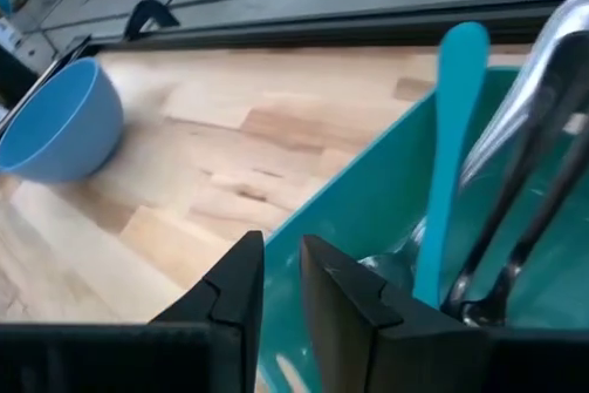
Tell me how the hand must move, in its own frame, to be at the teal spatula. Seen from the gripper's frame, the fingertips reach the teal spatula by moving 3.1 in right, 2.1 in up and 2.8 in forward.
distance gripper fingertips→the blue bowl at (61, 139)? The blue bowl at (61, 139) is located 11.9 in from the end effector's fingertips.
